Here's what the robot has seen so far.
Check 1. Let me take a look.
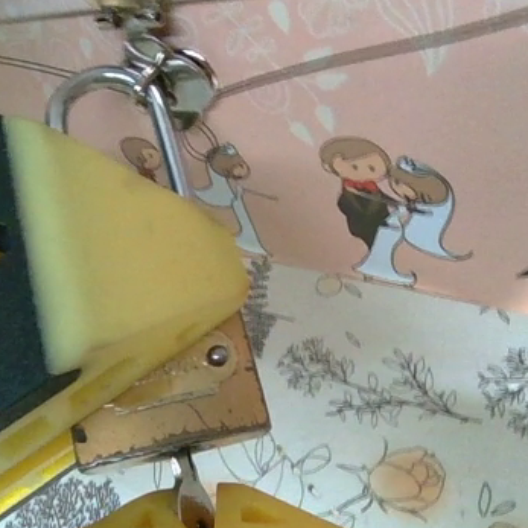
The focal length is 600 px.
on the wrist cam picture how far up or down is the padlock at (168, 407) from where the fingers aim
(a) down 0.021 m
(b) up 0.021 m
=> (b)
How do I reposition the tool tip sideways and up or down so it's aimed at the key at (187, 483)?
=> Left 0.002 m, then up 0.009 m
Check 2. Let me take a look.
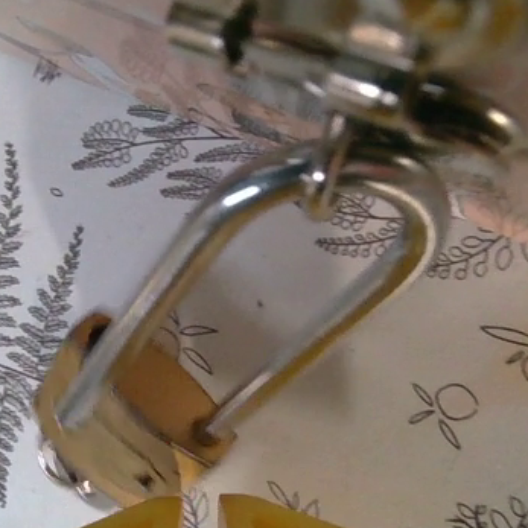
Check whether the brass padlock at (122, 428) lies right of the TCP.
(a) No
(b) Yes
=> (a)
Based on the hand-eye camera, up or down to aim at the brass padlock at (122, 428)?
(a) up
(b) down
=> (a)
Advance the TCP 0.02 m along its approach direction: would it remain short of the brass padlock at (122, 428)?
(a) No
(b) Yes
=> (a)
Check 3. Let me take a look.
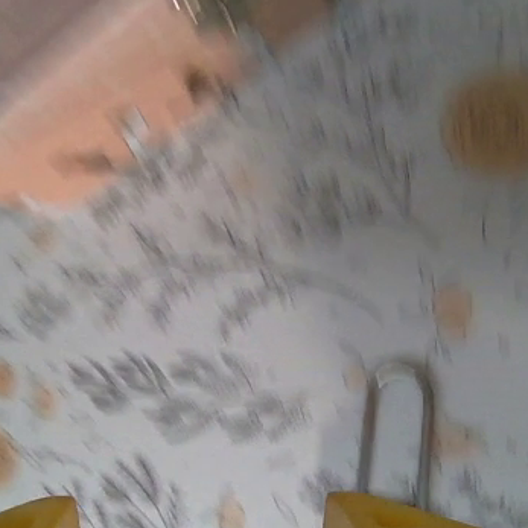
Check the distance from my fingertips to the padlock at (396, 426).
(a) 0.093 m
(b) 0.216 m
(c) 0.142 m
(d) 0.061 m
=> (c)
